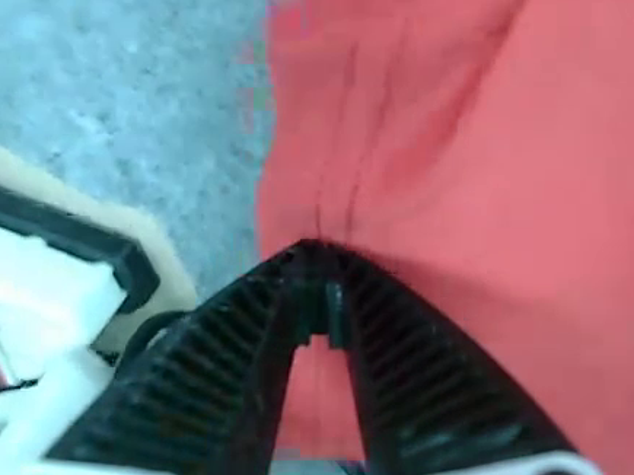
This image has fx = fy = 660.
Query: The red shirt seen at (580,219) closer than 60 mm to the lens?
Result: Nope
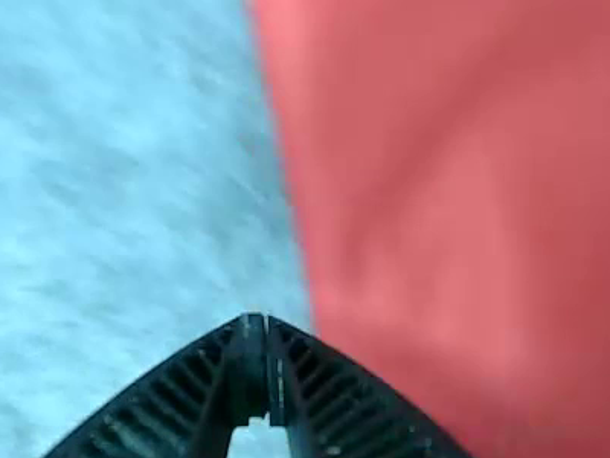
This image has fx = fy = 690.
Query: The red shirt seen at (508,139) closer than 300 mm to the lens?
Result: Yep
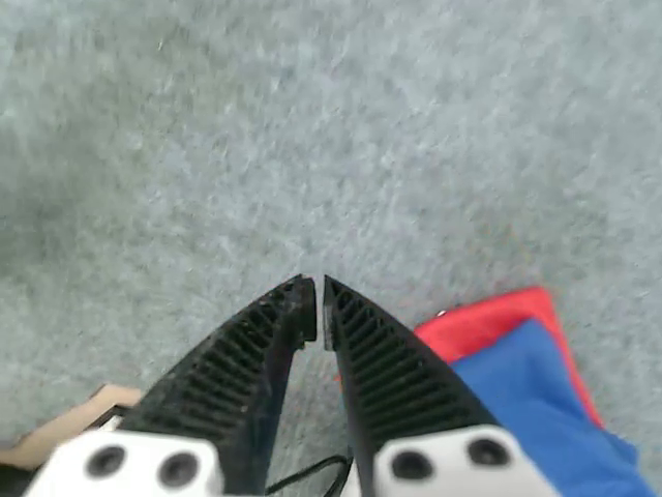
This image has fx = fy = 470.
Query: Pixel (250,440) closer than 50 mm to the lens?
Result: Nope
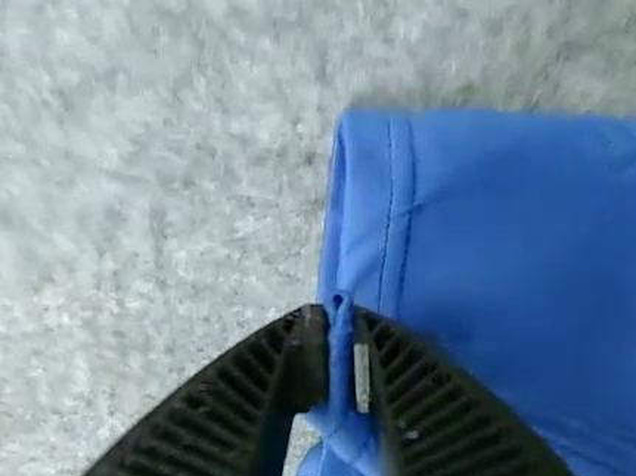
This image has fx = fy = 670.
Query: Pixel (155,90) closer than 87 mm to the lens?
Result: Nope
